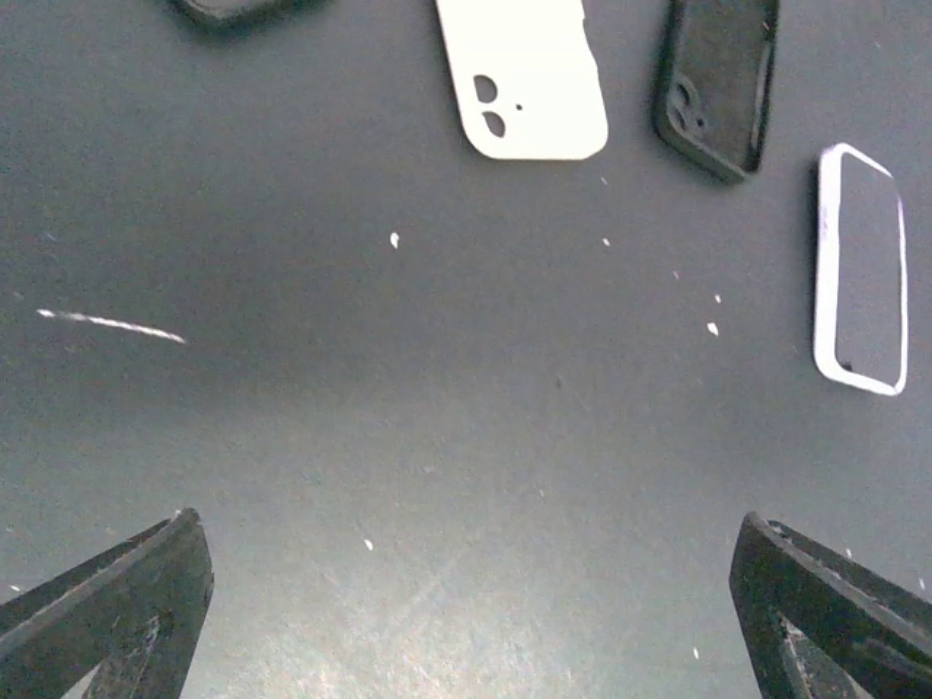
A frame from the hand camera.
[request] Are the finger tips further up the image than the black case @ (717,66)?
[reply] No.
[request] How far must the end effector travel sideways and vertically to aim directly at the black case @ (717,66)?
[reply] The offset is 140 millimetres right and 80 millimetres up.
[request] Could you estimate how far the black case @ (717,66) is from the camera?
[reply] Approximately 329 millimetres.
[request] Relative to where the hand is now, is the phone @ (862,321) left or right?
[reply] That's right.
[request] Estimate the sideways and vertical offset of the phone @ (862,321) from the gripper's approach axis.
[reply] The sideways and vertical offset from the gripper's axis to the phone @ (862,321) is 238 millimetres right and 60 millimetres down.
